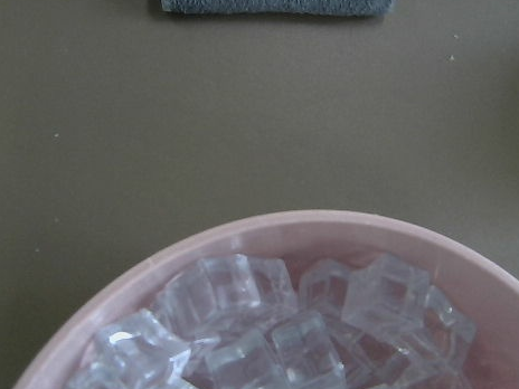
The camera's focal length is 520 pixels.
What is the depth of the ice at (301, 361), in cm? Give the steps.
True size ≈ 2.0 cm
Opposite edges: (283, 369), (333, 347)
Size in the image = √((333 - 283)² + (369 - 347)²) = 55 px
Distance from the camera = focal length · true size / size in the image = 520 · 2.0 / 55 = 18.9 cm
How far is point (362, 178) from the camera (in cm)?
26.5
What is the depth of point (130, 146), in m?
0.252
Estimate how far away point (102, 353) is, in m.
0.167
